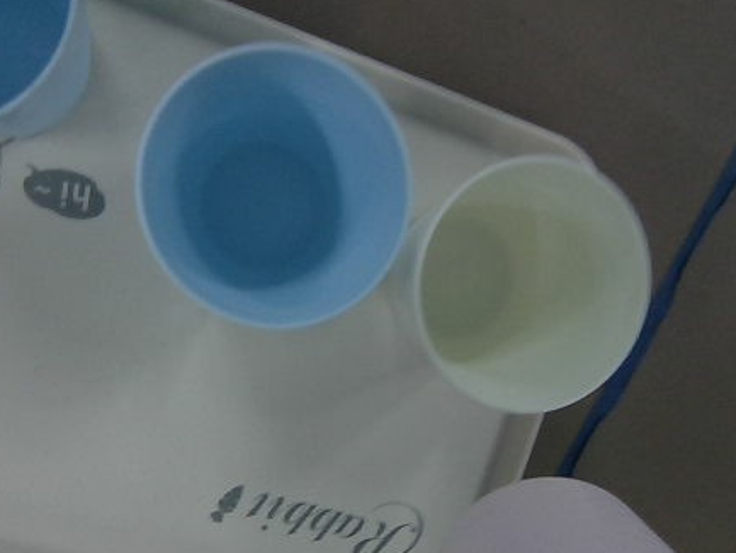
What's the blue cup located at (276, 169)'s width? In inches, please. 3.0 in
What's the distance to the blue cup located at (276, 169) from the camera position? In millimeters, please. 299 mm
